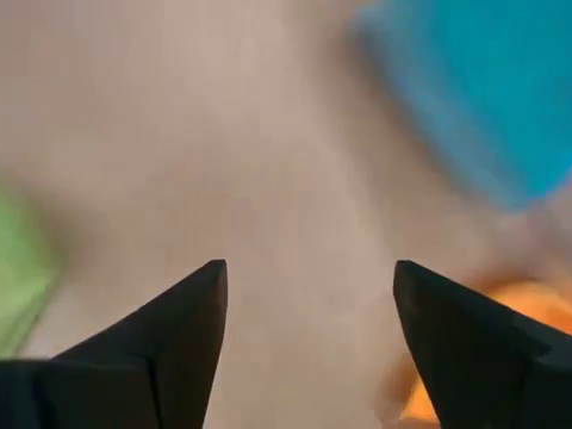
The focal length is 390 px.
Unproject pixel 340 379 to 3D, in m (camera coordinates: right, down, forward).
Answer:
(0.037, 0.113, 0.267)

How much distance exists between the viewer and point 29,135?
0.23 metres

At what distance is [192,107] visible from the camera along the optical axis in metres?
0.23

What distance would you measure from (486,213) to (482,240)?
0.058 feet

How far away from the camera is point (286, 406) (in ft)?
0.87

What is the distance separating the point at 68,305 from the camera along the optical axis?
0.24 meters

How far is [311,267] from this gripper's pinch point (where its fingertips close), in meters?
0.14

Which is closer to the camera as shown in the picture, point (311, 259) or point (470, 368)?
point (470, 368)

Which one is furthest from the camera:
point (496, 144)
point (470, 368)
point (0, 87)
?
point (496, 144)

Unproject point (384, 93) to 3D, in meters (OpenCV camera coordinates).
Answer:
(0.060, -0.074, 0.240)

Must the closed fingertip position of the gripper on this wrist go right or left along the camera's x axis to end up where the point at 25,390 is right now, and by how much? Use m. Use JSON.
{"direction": "left", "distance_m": 0.032}

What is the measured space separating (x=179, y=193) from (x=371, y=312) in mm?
147

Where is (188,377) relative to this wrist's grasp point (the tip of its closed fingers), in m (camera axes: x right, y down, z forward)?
(-0.028, 0.014, -0.032)

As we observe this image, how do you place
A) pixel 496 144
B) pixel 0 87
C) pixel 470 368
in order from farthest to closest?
pixel 496 144 > pixel 0 87 > pixel 470 368

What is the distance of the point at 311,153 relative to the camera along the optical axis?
241 mm

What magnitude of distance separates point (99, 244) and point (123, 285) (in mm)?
30

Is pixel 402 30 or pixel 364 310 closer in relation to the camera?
pixel 402 30

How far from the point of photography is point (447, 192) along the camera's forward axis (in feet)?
0.83

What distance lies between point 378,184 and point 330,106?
0.06 meters

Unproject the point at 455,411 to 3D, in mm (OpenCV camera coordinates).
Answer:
(34, 40, 79)

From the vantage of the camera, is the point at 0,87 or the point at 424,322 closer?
the point at 424,322

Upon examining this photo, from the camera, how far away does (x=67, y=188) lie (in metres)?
0.23

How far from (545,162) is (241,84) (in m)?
0.20

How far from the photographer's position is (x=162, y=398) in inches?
2.52

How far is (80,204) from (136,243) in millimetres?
41

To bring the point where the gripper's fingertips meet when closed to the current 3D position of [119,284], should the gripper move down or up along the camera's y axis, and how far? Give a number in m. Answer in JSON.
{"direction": "down", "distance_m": 0.026}

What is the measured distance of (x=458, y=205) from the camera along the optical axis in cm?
25.5
